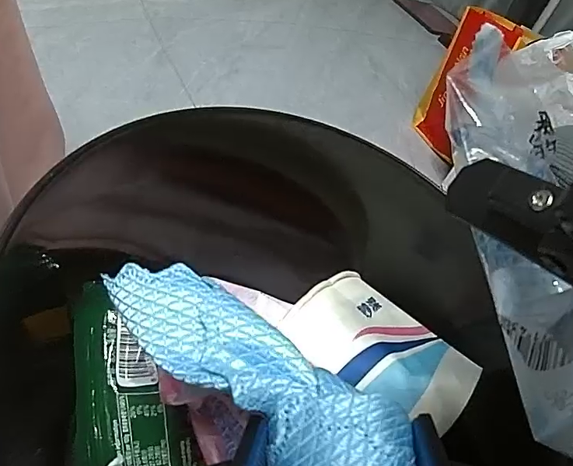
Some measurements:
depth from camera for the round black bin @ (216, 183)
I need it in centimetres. 20.5 cm
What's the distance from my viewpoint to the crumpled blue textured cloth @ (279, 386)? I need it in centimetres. 11.2 cm
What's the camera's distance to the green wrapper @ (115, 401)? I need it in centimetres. 17.0 cm
